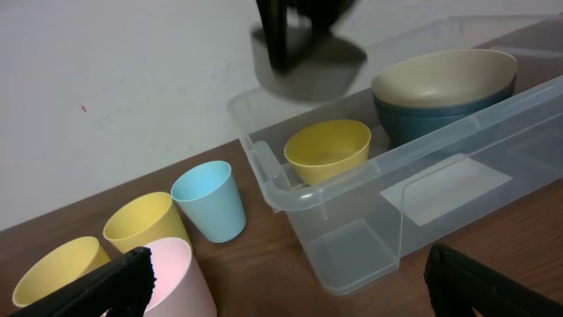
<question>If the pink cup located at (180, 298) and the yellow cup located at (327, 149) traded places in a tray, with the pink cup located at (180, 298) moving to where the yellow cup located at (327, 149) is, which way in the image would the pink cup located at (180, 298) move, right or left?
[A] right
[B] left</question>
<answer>[A] right</answer>
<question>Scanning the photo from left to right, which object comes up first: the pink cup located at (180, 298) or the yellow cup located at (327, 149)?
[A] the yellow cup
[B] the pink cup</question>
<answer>[B] the pink cup</answer>
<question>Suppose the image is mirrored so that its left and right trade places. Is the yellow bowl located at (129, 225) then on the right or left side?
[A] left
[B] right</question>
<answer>[B] right</answer>
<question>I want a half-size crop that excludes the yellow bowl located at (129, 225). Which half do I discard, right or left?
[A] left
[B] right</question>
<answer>[A] left</answer>
